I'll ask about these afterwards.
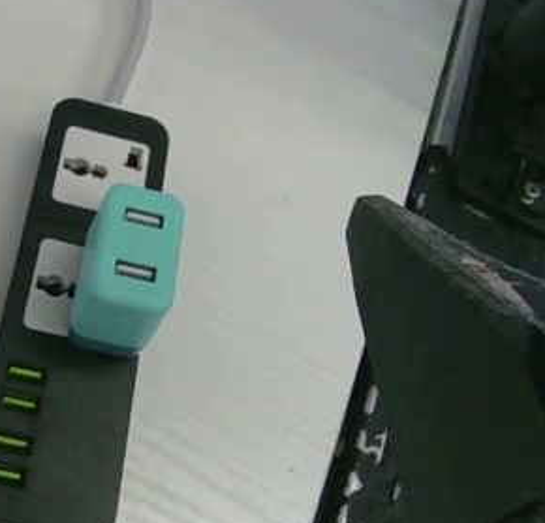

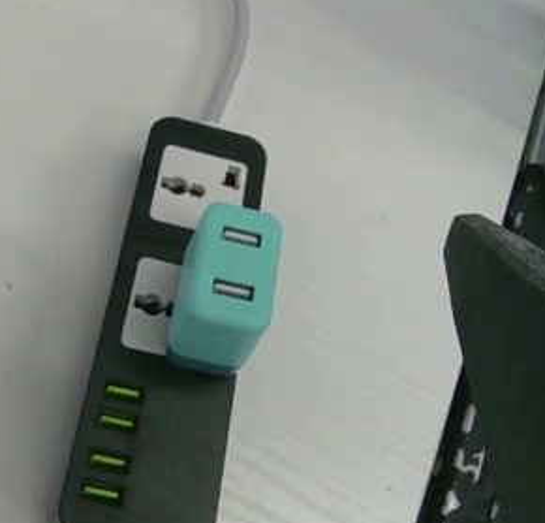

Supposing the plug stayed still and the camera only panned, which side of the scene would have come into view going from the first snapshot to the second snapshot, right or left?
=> left
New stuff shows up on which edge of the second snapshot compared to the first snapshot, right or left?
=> left
